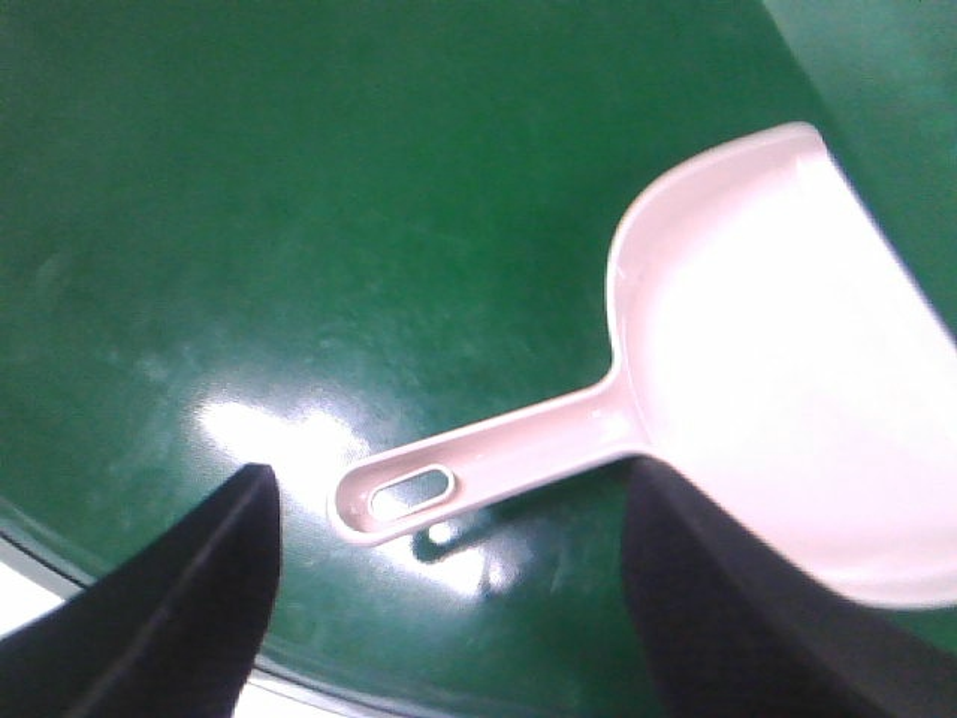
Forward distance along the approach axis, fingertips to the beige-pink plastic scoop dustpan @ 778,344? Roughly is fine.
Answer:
Close to 0.23 m.
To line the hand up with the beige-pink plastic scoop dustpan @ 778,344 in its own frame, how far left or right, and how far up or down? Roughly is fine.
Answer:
Shift 0.16 m to the right and 0.07 m down.
